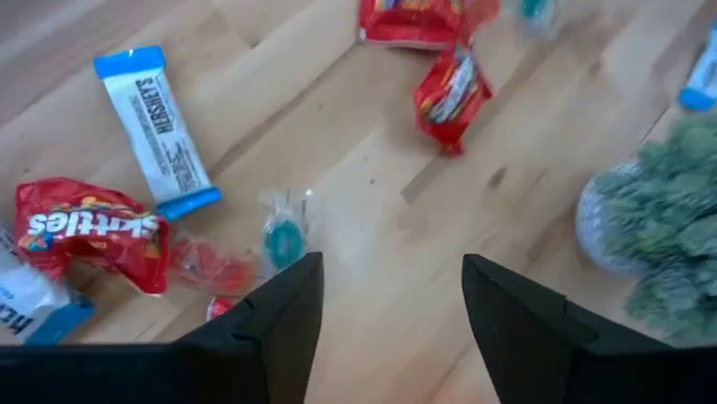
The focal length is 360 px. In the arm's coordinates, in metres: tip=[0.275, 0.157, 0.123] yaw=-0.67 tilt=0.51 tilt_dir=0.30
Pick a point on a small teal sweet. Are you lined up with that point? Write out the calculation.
Small teal sweet: pixel (282, 236)
Spot straight below the gripper: (317, 247)
Gap right in the picture: about -0.023 m
Gap up in the picture: about 0.008 m
Picture right, in the arm's axes = (cos(yaw), sin(yaw)) = (cos(-0.67), sin(-0.67)) = (0.784, -0.621)
Picture up, in the arm's axes = (-sin(yaw), cos(yaw)) = (0.621, 0.784)
Move = gap right * picture right + gap up * picture up = -0.023 * (0.784, -0.621) + 0.008 * (0.621, 0.784) = (-0.013, 0.021) m
Goal = tip + move = (0.275, 0.157) + (-0.013, 0.021) = (0.262, 0.178) m
Distance to move = sqrt((-0.013)^2 + 0.021^2) = 0.025 m
Lined up (within 0.02 m)? 0.025 >= 0.02, so no
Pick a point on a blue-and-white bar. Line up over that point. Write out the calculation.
Blue-and-white bar: pixel (157, 129)
Spot straight below the gripper: (317, 247)
Gap right in the picture: about -0.090 m
Gap up in the picture: about 0.065 m
Picture right, in the arm's axes = (cos(yaw), sin(yaw)) = (cos(-0.67), sin(-0.67)) = (0.784, -0.621)
Picture up, in the arm's axes = (-sin(yaw), cos(yaw)) = (0.621, 0.784)
Move = gap right * picture right + gap up * picture up = -0.090 * (0.784, -0.621) + 0.065 * (0.621, 0.784) = (-0.030, 0.107) m
Goal = tip + move = (0.275, 0.157) + (-0.030, 0.107) = (0.245, 0.264) m
Distance to move = sqrt((-0.030)^2 + 0.107^2) = 0.111 m
Lined up to begin with (within 0.02 m)? 0.111 >= 0.02, so no
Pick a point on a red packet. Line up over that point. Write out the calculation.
Red packet: pixel (90, 230)
Spot straight below the gripper: (317, 247)
Gap right in the picture: about -0.114 m
Gap up in the picture: about 0.012 m
Picture right, in the arm's axes = (cos(yaw), sin(yaw)) = (cos(-0.67), sin(-0.67)) = (0.784, -0.621)
Picture up, in the arm's axes = (-sin(yaw), cos(yaw)) = (0.621, 0.784)
Move = gap right * picture right + gap up * picture up = -0.114 * (0.784, -0.621) + 0.012 * (0.621, 0.784) = (-0.082, 0.080) m
Goal = tip + move = (0.275, 0.157) + (-0.082, 0.080) = (0.193, 0.237) m
Distance to move = sqrt((-0.082)^2 + 0.080^2) = 0.115 m
Lined up to begin with (within 0.02 m)? 0.115 >= 0.02, so no
